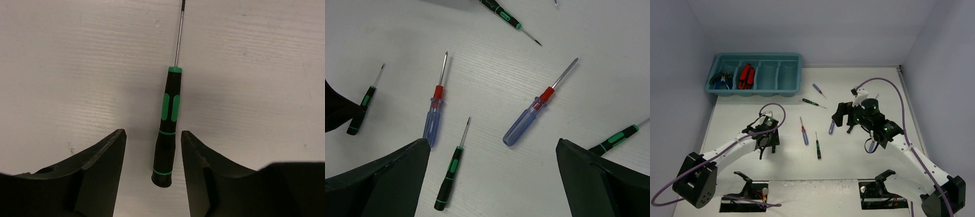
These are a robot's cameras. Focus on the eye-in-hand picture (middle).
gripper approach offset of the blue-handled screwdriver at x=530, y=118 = 11.8 centimetres
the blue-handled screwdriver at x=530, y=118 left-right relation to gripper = right
